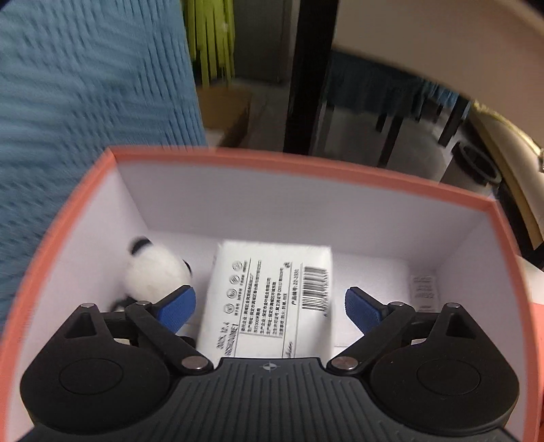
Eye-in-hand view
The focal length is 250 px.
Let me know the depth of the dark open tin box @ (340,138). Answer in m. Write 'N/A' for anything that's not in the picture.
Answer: N/A
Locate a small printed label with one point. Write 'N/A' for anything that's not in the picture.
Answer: (423,289)
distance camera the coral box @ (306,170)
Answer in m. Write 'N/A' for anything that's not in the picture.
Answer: 0.183 metres
